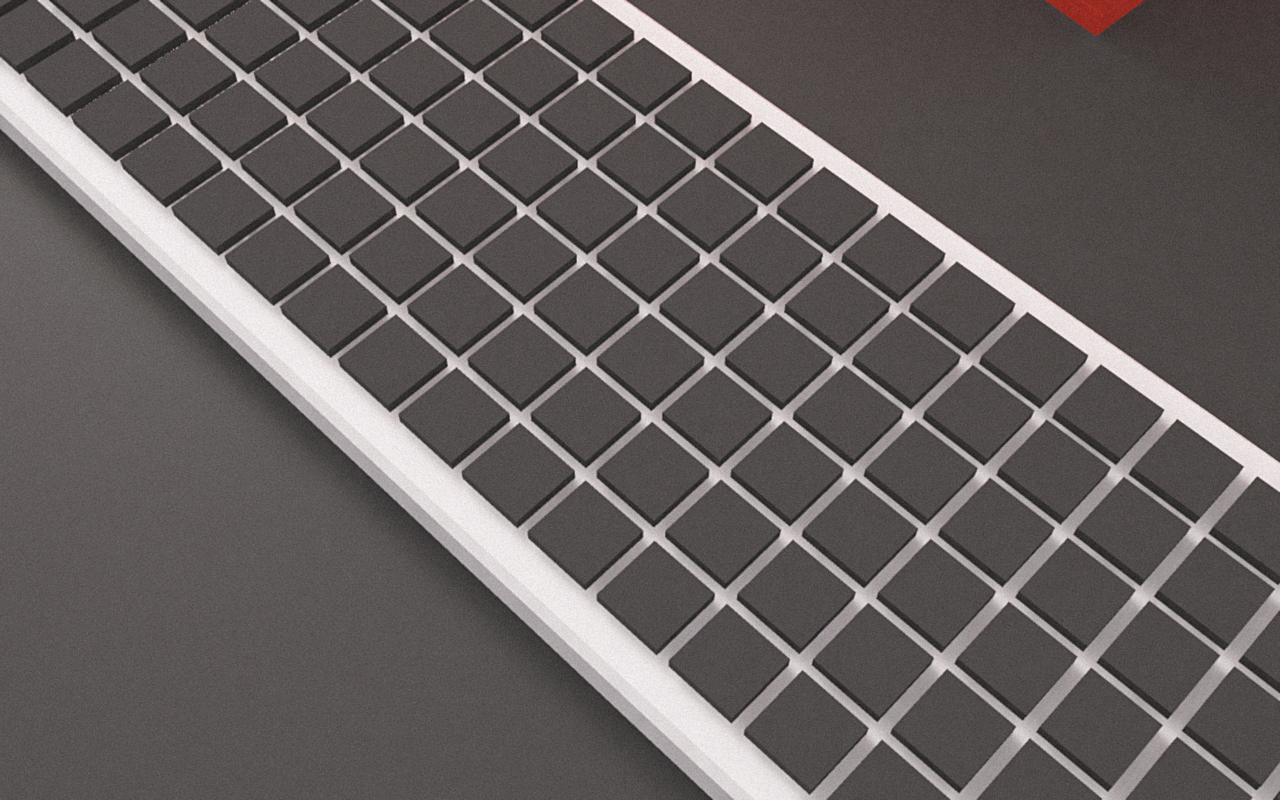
1. Tell me how far into the scene point <932, 18> sits, measured from the camera. Measure in cm. No need to be exact.
40
2. Point <404, 223> and point <160, 19>: distance, in cm? No need to be exact.
9
3. quick q: point <434, 589> under 20 cm from the cam? (Y/N)
N
4. Point <160, 19> — depth, in cm? No need to be exact.
37
